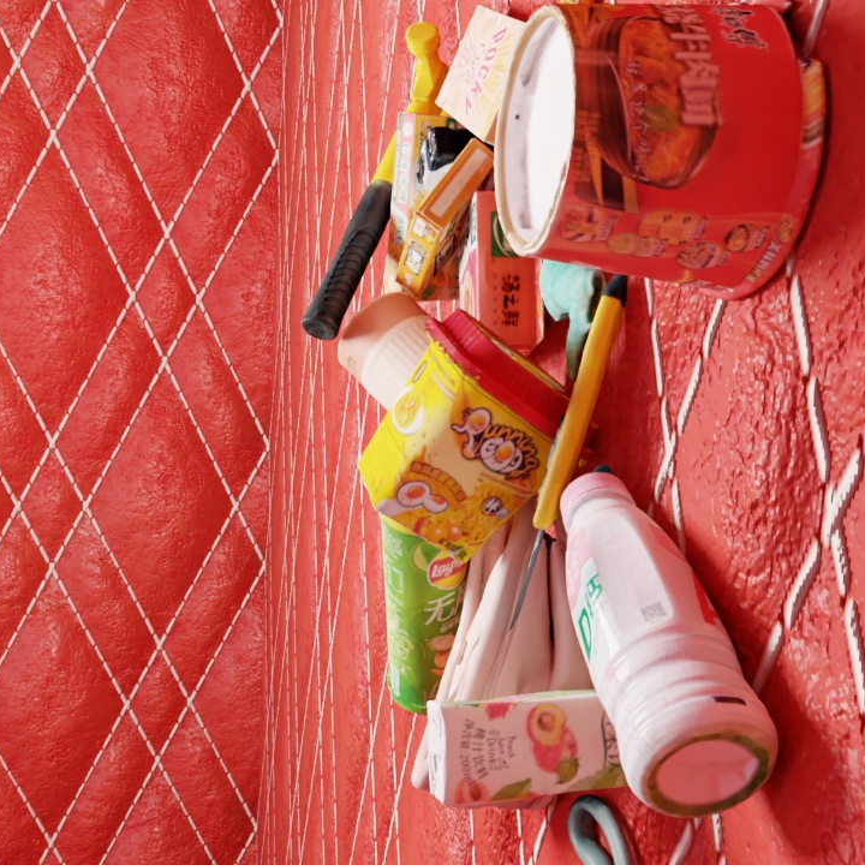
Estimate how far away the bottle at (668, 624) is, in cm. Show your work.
Edges: (568, 484), (731, 806)
Physical size ≈ 17.8 cm
Size in the image = √((731 - 568)² + (806 - 484)²) = 361 px
Focal length ≈ 1100 px
Depth = focal length × physical size / size in the image = 1100 × 17.8 / 361 = 54.2 cm
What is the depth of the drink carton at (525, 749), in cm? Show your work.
Edges: (427, 756), (616, 741)
Physical size ≈ 10.2 cm
Size in the image = √((616 - 427)² + (756 - 741)²) = 190 px
Depth = focal length × physical size / size in the image = 1100 × 10.2 / 190 = 59.1 cm
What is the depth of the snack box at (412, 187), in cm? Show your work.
Edges: (432, 116), (419, 300)
Physical size ≈ 15.7 cm
Size in the image = √((432 - 419)² + (300 - 116)²) = 184 px
Depth = focal length × physical size / size in the image = 1100 × 15.7 / 184 = 93.9 cm
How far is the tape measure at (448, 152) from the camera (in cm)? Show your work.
Edges: (470, 131), (420, 184)
Physical size ≈ 5.8 cm
Size in the image = √((470 - 420)² + (184 - 131)²) = 73 px
Depth = focal length × physical size / size in the image = 1100 × 5.8 / 73 = 87.4 cm
